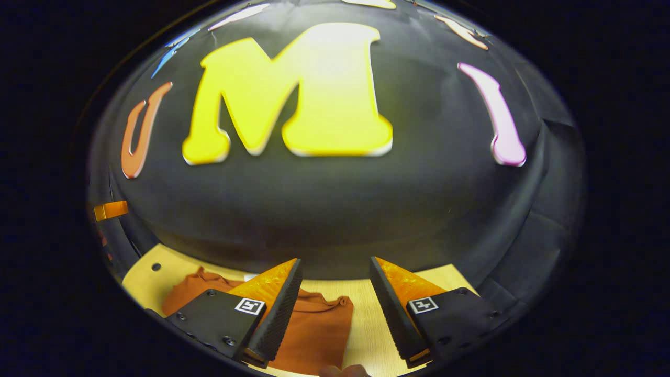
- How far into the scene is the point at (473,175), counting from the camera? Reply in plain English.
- Roughly 23.8 centimetres.
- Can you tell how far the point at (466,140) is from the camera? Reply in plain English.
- Its depth is about 21.6 centimetres.
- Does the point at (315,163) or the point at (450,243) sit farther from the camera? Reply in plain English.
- I think the point at (450,243).
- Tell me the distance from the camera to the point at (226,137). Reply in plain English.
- That's 20.2 centimetres.
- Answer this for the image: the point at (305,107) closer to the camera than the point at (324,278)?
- yes
